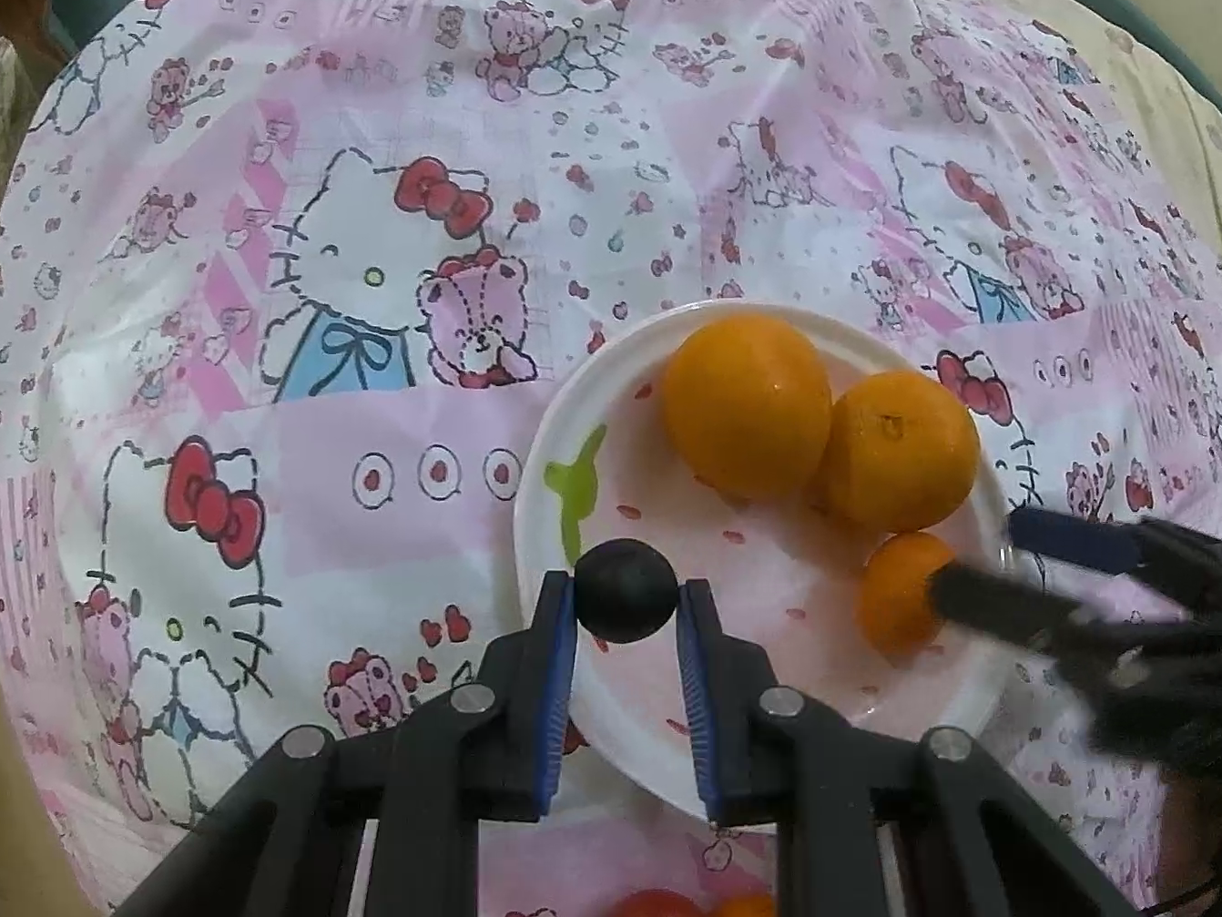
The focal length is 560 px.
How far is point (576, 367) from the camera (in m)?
0.207
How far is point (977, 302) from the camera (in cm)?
25.3
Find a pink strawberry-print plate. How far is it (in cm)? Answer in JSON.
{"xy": [602, 473], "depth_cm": 19.3}
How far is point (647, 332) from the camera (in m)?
0.203
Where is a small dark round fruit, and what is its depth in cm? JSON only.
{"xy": [627, 593], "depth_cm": 11.1}
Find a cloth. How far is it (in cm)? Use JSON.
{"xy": [475, 125], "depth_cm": 24.0}
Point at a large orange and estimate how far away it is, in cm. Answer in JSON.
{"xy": [744, 392], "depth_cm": 17.0}
